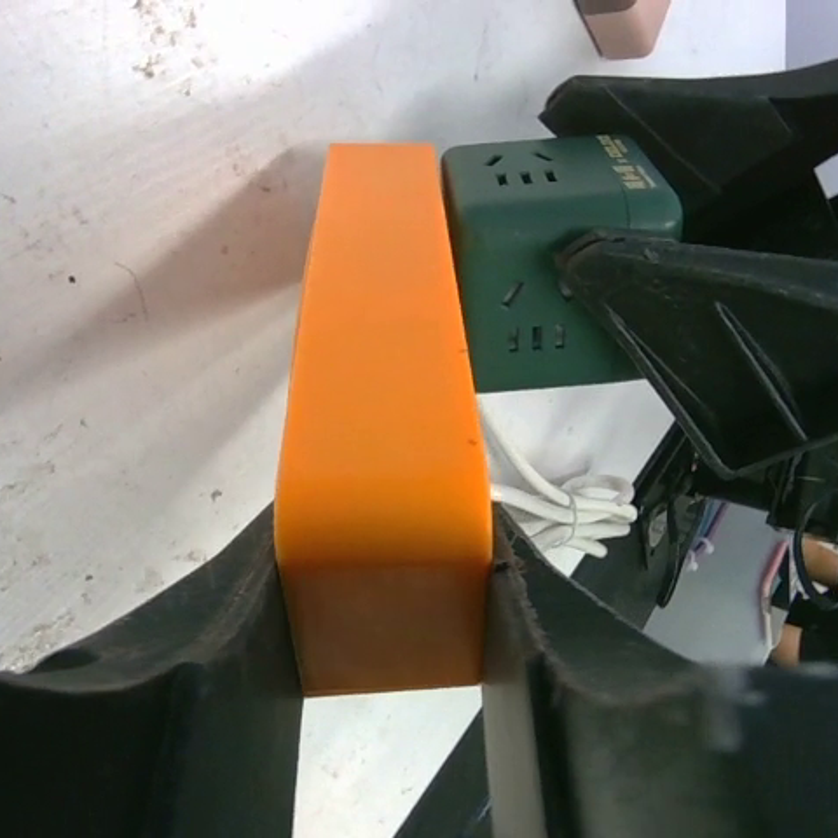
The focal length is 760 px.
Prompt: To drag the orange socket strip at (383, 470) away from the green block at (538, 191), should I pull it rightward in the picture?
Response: no

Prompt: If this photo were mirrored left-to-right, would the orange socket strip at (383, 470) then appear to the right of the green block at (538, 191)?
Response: yes

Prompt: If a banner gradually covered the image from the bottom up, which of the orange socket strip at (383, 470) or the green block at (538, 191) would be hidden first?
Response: the orange socket strip

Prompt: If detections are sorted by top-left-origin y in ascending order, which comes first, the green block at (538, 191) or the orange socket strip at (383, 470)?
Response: the green block

